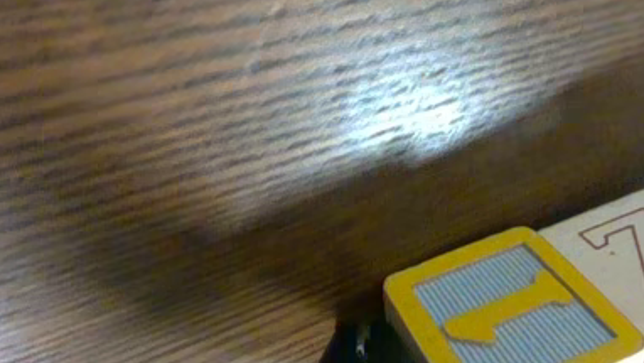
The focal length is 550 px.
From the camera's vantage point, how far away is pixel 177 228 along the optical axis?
70 mm

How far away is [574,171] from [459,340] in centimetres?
4.1

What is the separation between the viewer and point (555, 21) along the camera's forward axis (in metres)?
0.078

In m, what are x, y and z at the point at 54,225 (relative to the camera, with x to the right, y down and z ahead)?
(-0.029, 0.005, 0.063)

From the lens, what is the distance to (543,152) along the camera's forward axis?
9.1cm

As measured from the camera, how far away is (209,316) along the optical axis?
7.9 cm

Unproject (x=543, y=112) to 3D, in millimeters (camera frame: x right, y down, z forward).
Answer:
(36, -11, 86)

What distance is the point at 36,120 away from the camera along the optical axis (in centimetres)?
5.7

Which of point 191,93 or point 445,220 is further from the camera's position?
point 445,220

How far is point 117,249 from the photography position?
6.8 centimetres

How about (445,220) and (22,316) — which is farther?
(445,220)

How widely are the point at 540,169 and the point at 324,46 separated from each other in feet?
0.160

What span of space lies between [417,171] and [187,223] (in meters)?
0.034

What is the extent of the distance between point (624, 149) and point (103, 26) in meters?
0.092

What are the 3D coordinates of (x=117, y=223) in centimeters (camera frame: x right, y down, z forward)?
(-2.4, 0.5, 6.6)

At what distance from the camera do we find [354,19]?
65 millimetres

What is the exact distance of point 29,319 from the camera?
0.068 meters

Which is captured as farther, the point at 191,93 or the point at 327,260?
the point at 327,260

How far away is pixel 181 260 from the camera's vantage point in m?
0.073

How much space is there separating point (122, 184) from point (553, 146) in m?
0.068

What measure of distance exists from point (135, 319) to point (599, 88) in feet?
0.264
